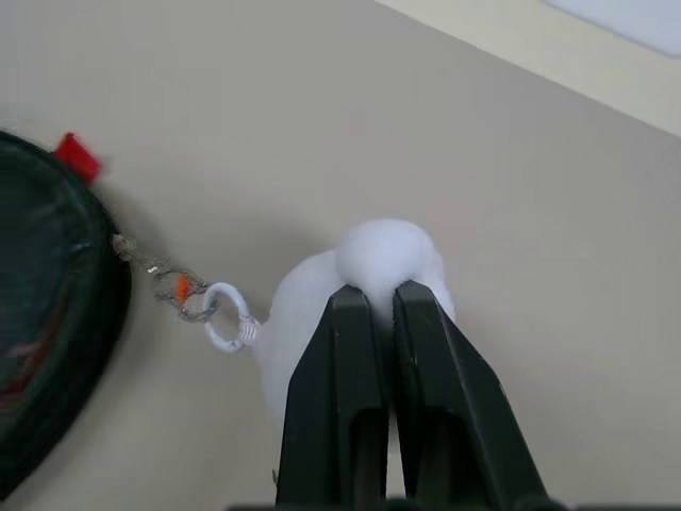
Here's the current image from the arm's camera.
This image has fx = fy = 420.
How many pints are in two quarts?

There are four pints in two quarts.

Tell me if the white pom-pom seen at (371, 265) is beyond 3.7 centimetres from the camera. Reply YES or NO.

YES

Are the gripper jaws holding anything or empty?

The jaws appear to be pinching a soft white object.

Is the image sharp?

No, the picture is rather soft and slightly blurry.

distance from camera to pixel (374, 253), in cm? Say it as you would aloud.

Nine centimetres

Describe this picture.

A black gripper is at a soft white object with a white loop, which is next to a dark, rounded item with a red tab on a plain greyish-beige surface.

